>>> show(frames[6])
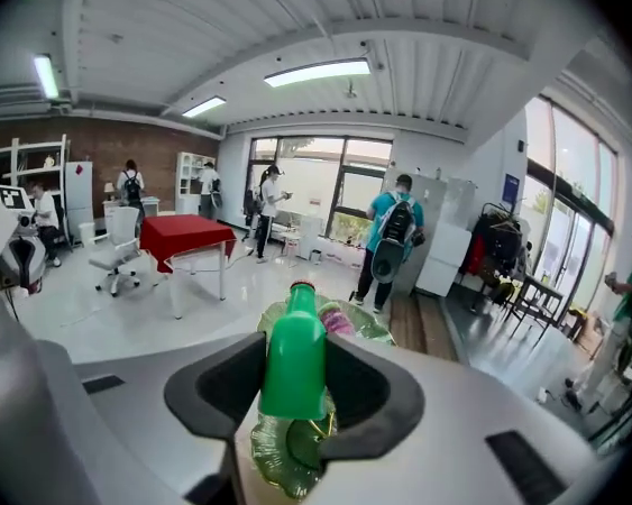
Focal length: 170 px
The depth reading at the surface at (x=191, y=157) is 3.3 metres.
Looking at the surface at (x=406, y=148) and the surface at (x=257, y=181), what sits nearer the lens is the surface at (x=406, y=148).
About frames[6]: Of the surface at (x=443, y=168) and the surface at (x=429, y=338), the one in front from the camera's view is the surface at (x=429, y=338).
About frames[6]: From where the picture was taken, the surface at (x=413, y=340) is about 1.5 metres away.
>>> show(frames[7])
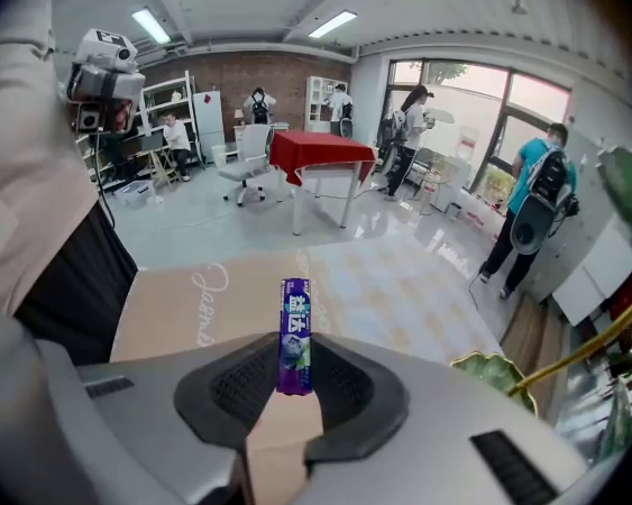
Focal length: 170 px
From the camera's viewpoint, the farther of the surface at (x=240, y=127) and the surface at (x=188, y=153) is the surface at (x=240, y=127).
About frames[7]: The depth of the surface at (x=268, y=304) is 0.2 metres.
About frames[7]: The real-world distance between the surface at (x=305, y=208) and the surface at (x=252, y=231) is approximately 0.7 metres.
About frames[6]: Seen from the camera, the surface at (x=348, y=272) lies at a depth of 3.2 metres.
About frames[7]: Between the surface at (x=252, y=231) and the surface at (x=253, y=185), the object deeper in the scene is the surface at (x=253, y=185).
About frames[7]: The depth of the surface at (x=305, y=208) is 1.9 metres.
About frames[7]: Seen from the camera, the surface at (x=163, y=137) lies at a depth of 1.7 metres.
